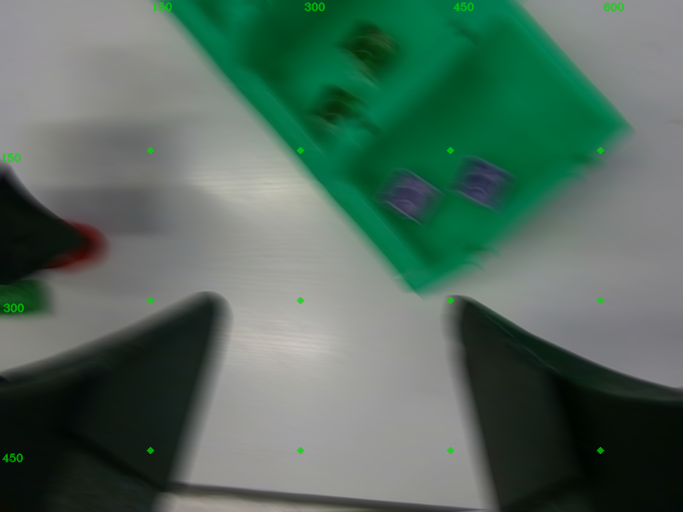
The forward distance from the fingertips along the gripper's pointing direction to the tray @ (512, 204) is 12.7 cm.
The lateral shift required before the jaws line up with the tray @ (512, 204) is 11.4 cm right.
